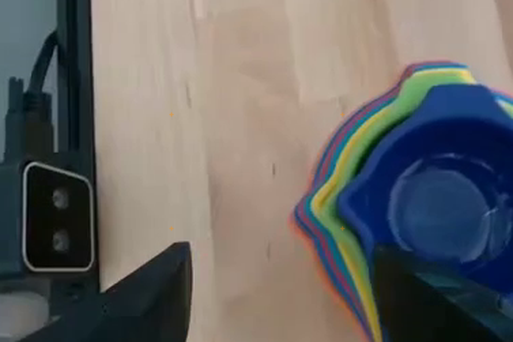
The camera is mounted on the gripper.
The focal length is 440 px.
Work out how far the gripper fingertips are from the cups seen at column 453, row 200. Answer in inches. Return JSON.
{"result_in": 2.1}

